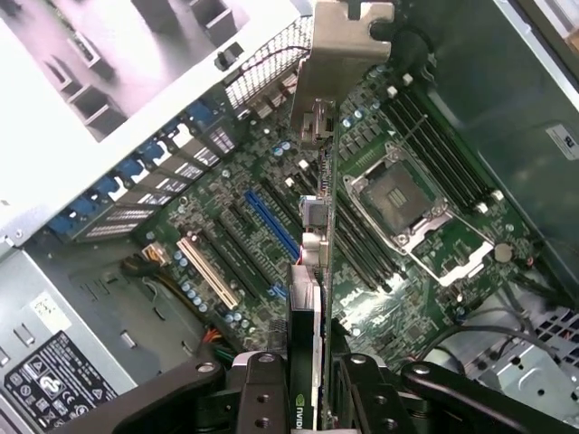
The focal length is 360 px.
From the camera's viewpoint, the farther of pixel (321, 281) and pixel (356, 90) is pixel (356, 90).
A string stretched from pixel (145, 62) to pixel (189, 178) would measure 14.3 centimetres.
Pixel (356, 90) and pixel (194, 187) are 19.3 centimetres apart.
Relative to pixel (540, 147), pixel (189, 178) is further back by 6.3 centimetres.
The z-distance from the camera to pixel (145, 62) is 37.4 centimetres.
